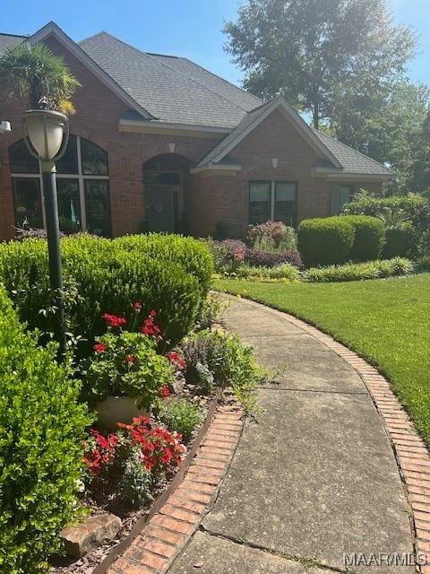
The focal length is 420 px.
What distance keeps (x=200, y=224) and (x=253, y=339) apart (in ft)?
39.5

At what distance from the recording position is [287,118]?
16703 millimetres

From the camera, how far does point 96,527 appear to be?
231cm

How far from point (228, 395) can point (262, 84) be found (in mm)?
38306

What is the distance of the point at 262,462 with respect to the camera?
3062 mm

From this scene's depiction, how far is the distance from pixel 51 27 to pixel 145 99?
3937mm

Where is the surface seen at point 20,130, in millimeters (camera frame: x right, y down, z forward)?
(-6428, -5157, 13758)

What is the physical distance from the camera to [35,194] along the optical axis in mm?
14695

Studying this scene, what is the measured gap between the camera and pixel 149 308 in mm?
4312

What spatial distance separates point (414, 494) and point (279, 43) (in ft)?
130

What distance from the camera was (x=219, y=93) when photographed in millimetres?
20250

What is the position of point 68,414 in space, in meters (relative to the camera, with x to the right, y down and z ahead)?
(-0.75, 0.65, 2.13)

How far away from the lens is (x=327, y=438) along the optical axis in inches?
133

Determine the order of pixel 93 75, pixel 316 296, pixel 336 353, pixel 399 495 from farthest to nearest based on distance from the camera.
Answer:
pixel 93 75 → pixel 316 296 → pixel 336 353 → pixel 399 495

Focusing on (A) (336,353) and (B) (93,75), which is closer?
(A) (336,353)

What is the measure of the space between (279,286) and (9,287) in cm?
732

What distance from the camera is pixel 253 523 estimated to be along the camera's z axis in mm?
2477

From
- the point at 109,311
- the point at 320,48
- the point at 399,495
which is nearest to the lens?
the point at 399,495

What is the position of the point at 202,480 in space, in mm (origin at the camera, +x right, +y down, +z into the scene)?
(-84, 1341, 2896)

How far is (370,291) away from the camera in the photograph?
966 cm

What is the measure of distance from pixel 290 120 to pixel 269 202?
10.8 feet

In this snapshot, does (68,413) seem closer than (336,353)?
Yes

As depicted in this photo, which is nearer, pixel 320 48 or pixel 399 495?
pixel 399 495
